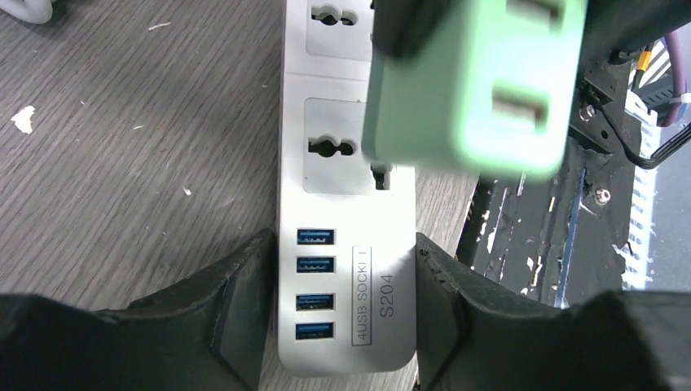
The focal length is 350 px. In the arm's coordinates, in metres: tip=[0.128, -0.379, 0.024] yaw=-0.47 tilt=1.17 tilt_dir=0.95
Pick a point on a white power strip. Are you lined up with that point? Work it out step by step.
White power strip: pixel (345, 269)
Where the gripper would land if lowered vertically: (339, 239)
Gap right in the image ≈ -0.007 m
Gap up in the image ≈ -0.015 m
Image right, in the arm's axes = (cos(yaw), sin(yaw)) = (cos(-0.47), sin(-0.47)) = (0.892, -0.453)
Image up, in the arm's axes = (-sin(yaw), cos(yaw)) = (0.453, 0.892)
Move = gap right × image right + gap up × image up = -0.007 × (0.892, -0.453) + (-0.015) × (0.453, 0.892) = (-0.013, -0.010) m
Target = tip + move = (0.128, -0.379) + (-0.013, -0.010) = (0.115, -0.389) m
Distance to move = √((-0.013)² + (-0.010)²) = 0.016 m
Lined up (within 0.02 m)? 0.016 < 0.02, so yes
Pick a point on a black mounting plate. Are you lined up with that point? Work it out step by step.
Black mounting plate: pixel (563, 236)
Where the gripper would land if lowered vertically: (339, 239)
Gap right in the image ≈ 0.145 m
Gap up in the image ≈ 0.010 m
Image right, in the arm's axes = (cos(yaw), sin(yaw)) = (cos(-0.47), sin(-0.47)) = (0.892, -0.453)
Image up, in the arm's axes = (-sin(yaw), cos(yaw)) = (0.453, 0.892)
Move = gap right × image right + gap up × image up = 0.145 × (0.892, -0.453) + 0.010 × (0.453, 0.892) = (0.134, -0.057) m
Target = tip + move = (0.128, -0.379) + (0.134, -0.057) = (0.262, -0.436) m
Distance to move = √(0.134² + (-0.057)²) = 0.146 m
Lined up (within 0.02 m)? 0.146 ≥ 0.02, so no
